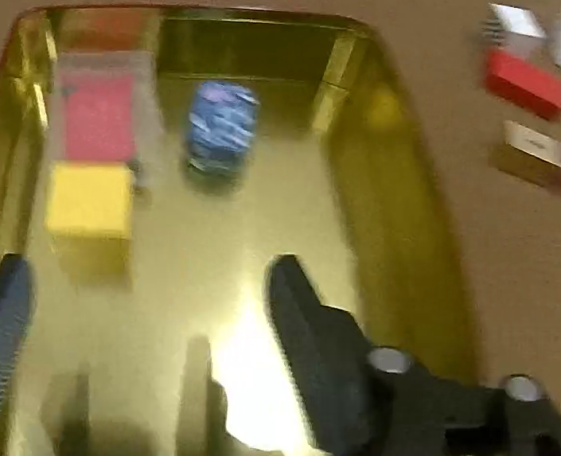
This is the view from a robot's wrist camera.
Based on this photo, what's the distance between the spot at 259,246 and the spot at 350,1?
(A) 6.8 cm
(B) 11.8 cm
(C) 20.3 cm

(C) 20.3 cm

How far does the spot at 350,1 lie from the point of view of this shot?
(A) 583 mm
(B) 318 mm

(B) 318 mm

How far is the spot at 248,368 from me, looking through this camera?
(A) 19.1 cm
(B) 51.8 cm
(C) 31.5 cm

(A) 19.1 cm

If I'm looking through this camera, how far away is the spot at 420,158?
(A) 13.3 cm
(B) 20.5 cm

(B) 20.5 cm

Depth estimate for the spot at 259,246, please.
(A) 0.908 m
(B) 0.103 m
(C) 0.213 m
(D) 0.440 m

(C) 0.213 m

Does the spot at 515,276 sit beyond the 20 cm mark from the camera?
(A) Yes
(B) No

(A) Yes

